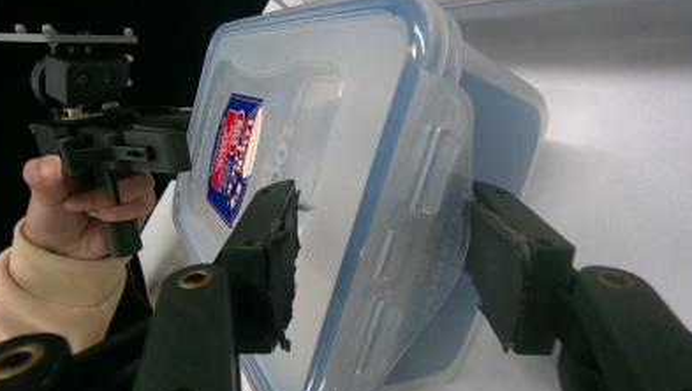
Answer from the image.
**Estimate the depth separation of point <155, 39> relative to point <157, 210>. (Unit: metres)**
Approx. 0.429m.

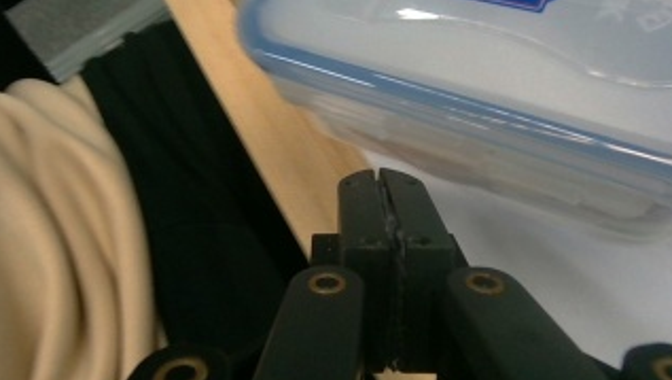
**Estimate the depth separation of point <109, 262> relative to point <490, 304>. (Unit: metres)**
Approx. 0.175m.

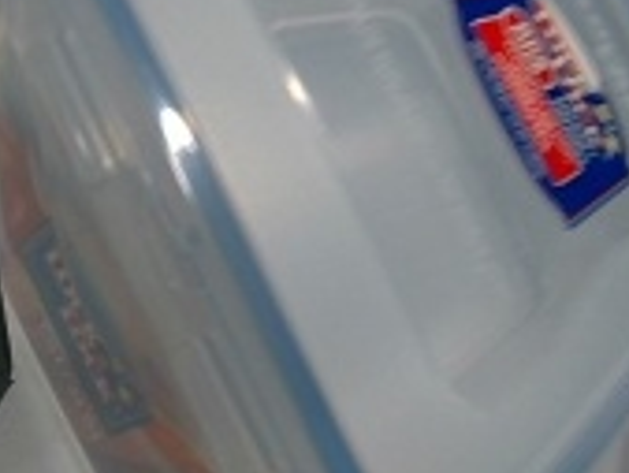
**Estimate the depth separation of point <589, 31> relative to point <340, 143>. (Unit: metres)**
Approx. 0.079m.

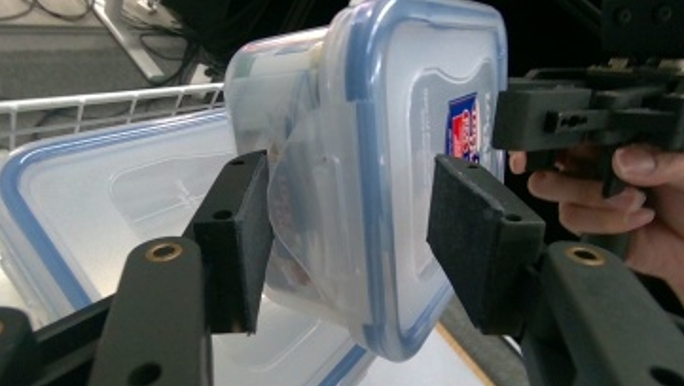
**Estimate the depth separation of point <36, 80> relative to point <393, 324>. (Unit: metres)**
Approx. 1.217m.

